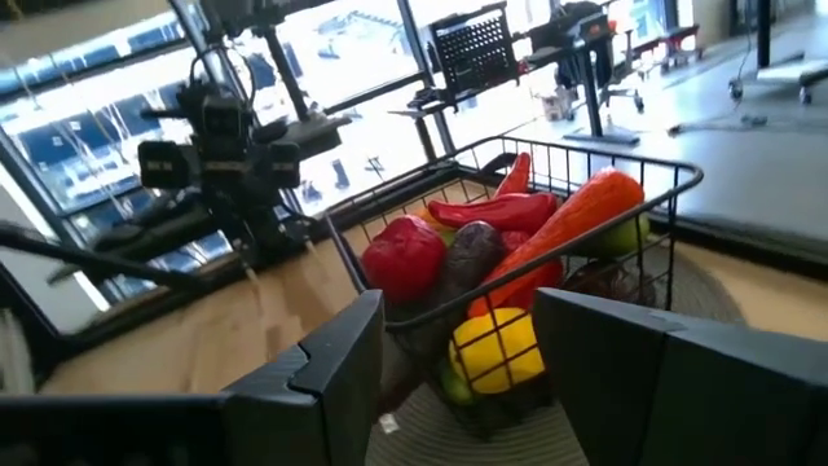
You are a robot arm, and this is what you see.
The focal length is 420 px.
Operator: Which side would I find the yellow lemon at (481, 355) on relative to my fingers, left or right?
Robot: right
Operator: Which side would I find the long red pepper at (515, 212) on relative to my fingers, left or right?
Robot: right
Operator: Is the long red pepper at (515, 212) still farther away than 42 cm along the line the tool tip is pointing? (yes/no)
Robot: no
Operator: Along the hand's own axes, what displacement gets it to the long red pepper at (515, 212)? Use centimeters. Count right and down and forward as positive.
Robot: [6.4, 4.7, 22.8]
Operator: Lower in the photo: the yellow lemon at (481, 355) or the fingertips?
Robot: the yellow lemon at (481, 355)
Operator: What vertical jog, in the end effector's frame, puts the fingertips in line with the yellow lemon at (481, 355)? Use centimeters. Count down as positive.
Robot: 10.5
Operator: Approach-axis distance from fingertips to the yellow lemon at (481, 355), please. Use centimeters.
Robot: 12.0
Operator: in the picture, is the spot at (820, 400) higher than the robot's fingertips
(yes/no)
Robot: no
